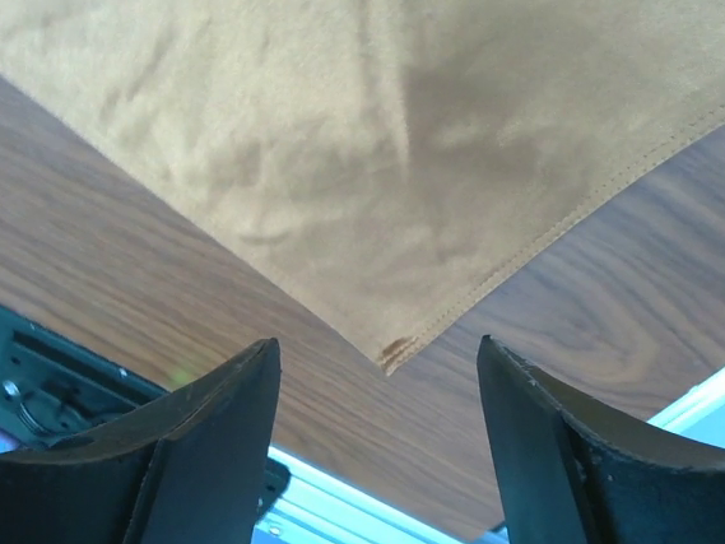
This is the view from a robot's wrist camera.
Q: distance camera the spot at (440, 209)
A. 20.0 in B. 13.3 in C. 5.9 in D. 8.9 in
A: D
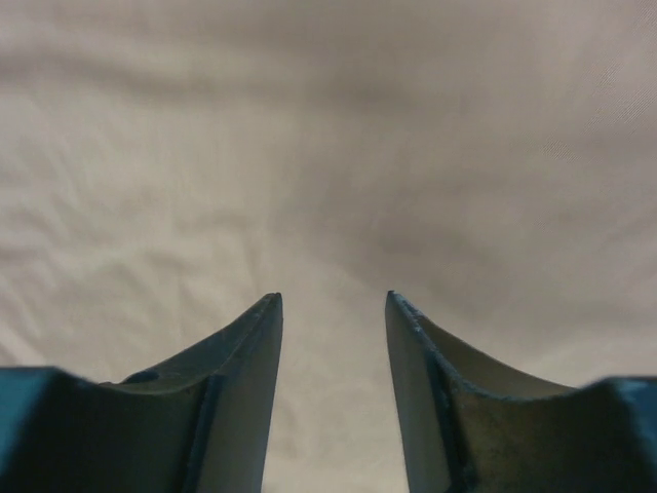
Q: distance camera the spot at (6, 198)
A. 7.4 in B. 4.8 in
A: A
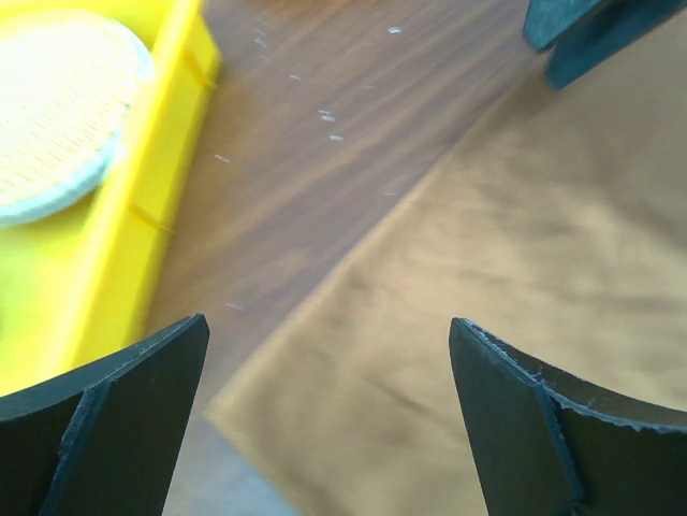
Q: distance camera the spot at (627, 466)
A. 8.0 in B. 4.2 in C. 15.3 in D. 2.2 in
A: D
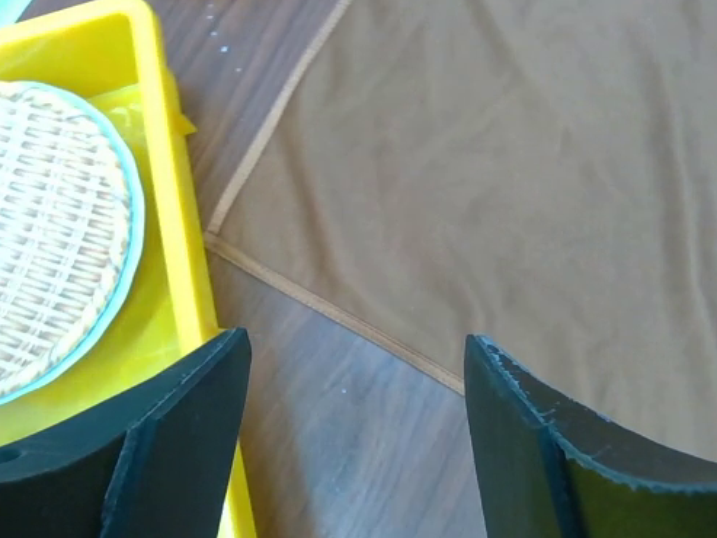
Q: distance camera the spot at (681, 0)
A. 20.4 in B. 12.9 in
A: B
